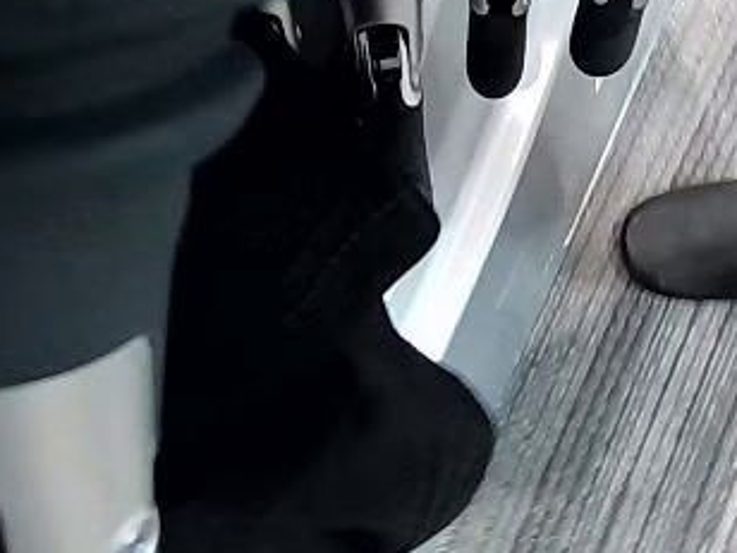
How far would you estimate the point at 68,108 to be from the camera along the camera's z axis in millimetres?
53

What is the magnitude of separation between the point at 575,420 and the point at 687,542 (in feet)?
0.283

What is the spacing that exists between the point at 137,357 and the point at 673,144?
438 mm

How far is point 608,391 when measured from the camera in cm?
42.2

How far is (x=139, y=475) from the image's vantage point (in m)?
0.078

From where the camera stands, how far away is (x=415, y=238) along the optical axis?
135mm

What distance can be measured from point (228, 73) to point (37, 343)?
2.6 centimetres

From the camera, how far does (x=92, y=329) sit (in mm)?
64

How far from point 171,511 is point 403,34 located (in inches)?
3.74

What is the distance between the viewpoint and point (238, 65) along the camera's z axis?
0.063m

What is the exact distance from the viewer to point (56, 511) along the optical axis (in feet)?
0.241

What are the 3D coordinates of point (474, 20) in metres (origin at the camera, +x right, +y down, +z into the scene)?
(0.023, -0.055, 0.160)

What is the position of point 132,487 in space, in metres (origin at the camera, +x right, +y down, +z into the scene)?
(-0.023, 0.021, 0.078)

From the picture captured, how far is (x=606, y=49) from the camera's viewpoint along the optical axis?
0.520ft

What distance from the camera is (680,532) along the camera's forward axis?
399 mm

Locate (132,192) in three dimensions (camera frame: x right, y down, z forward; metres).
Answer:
(-0.018, -0.006, 0.059)
